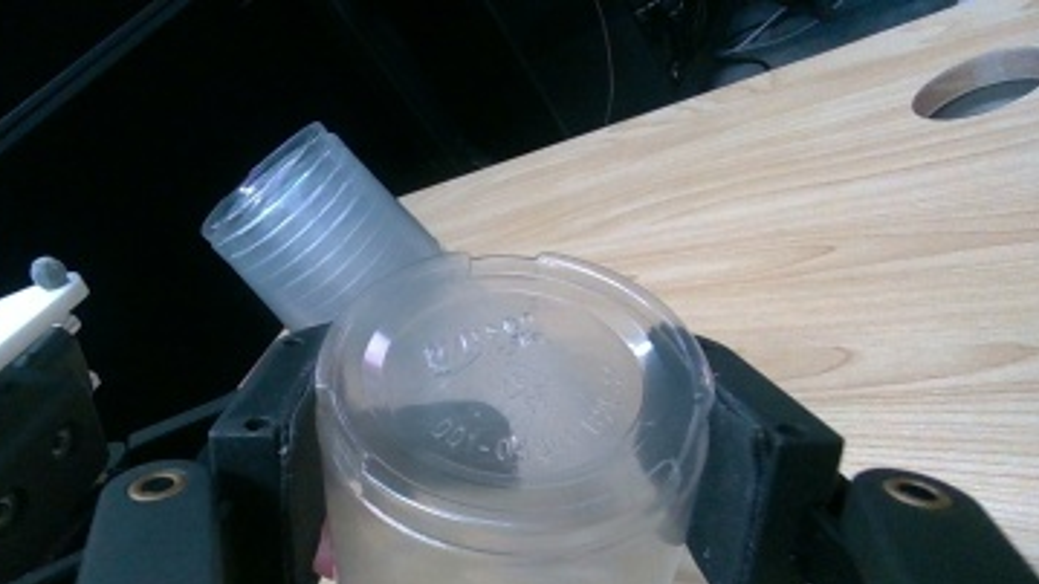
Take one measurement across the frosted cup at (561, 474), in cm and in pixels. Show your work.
Actual size ≈ 4.6 cm
Edge pixels: (325, 474), (698, 474)
Apparent size = 698 - 325 = 373 px
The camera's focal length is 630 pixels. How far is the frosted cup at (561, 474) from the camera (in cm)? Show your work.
Distance from the camera = focal length · actual size / apparent size = 630 · 4.6 / 373 = 7.8 cm
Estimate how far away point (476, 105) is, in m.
1.70
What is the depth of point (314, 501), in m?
0.08
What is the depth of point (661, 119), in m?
0.47
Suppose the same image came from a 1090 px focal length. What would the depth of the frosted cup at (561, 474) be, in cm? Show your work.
Distance from the camera = focal length · actual size / apparent size = 1090 · 4.6 / 373 = 13.4 cm
